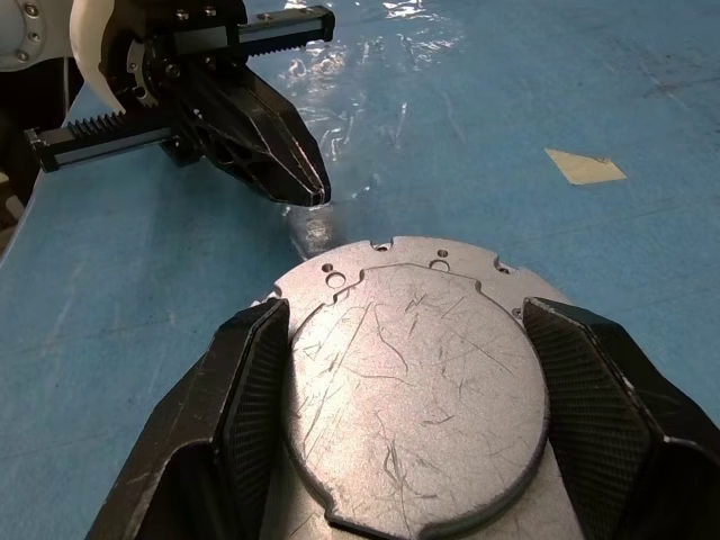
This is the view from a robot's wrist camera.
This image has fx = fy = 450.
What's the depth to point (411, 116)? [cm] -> 24.2 cm
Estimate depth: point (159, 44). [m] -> 0.149 m
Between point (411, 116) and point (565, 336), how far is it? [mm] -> 187 mm
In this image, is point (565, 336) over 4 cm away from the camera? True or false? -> true
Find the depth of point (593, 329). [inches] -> 3.0 in
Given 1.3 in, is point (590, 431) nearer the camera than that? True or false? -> false
